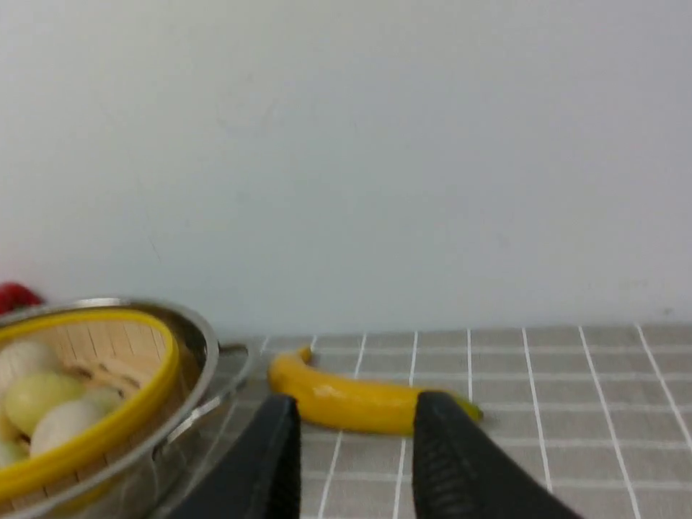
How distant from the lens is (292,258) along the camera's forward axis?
61.1 cm

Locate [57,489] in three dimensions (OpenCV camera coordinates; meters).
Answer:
(-0.166, 0.132, 0.372)

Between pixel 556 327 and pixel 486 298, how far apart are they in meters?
0.07

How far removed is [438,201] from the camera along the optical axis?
0.57 m

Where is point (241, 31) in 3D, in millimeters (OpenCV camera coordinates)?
(-84, -183, 528)

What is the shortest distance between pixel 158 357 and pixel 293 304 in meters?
0.15

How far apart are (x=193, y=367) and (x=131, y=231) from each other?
0.600 ft

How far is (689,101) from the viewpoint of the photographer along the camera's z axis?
1.686 feet

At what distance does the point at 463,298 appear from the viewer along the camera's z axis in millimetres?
607

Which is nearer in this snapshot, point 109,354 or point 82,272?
point 109,354

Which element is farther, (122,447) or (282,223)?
(282,223)

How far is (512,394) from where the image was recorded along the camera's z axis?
0.51 meters

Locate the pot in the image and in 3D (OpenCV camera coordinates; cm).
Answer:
[202,339], at (-11.2, 6.2, 50.7)

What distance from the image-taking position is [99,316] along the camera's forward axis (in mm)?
551

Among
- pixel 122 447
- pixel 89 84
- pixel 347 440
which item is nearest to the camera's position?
pixel 122 447

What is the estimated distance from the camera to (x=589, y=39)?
503mm

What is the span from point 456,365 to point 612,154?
214mm

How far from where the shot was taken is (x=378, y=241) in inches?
23.36
